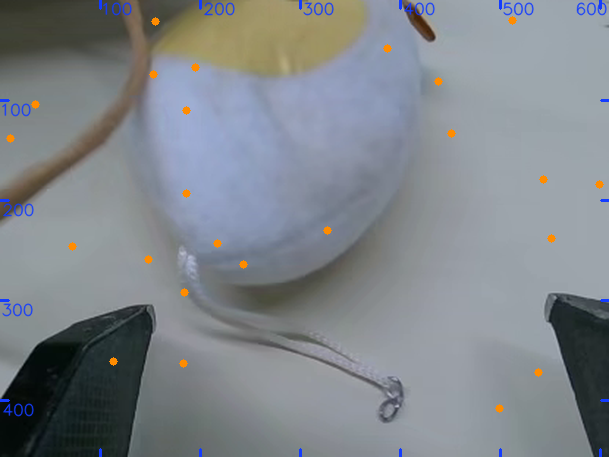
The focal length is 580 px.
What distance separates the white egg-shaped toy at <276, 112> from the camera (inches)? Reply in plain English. The estimated depth of the white egg-shaped toy at <276, 112> from the camera is 4.3 inches.
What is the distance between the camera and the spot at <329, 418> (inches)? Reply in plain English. The distance from the camera to the spot at <329, 418> comes out to 4.4 inches.
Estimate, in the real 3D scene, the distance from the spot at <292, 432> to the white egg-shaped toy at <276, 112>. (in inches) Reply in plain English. The vector from the spot at <292, 432> to the white egg-shaped toy at <276, 112> has a length of 2.4 inches.
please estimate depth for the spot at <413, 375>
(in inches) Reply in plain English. From the lens, the spot at <413, 375> is about 4.6 inches away.
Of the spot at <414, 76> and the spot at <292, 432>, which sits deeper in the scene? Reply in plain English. Of the spot at <414, 76> and the spot at <292, 432>, the one with the larger depth is the spot at <414, 76>.
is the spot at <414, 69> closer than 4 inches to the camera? no
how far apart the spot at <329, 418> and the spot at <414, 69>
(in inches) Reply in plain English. As the crow flies, the spot at <329, 418> to the spot at <414, 69> is 3.1 inches.
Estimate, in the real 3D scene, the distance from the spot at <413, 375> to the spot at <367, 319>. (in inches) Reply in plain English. Going straight from the spot at <413, 375> to the spot at <367, 319> covers 0.6 inches.
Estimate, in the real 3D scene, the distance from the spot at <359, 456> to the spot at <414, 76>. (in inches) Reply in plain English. distance from the spot at <359, 456> to the spot at <414, 76> is roughly 3.2 inches
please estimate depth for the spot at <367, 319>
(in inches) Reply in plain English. The spot at <367, 319> is at a depth of 4.8 inches.
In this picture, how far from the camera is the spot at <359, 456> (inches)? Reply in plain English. The spot at <359, 456> sits 4.2 inches from the camera.
